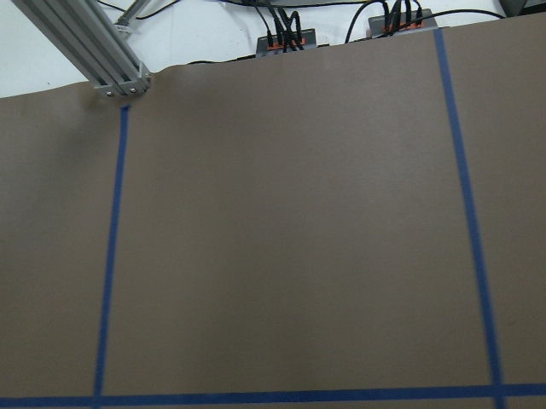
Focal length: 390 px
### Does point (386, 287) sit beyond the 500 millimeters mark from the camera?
No.

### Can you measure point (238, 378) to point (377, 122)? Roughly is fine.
The straight-line distance between point (238, 378) and point (377, 122) is 318 millimeters.

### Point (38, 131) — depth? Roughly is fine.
Along the camera's viewing axis, point (38, 131) is 534 millimeters out.

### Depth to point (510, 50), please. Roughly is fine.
Looking through the camera, point (510, 50) is about 456 millimeters away.

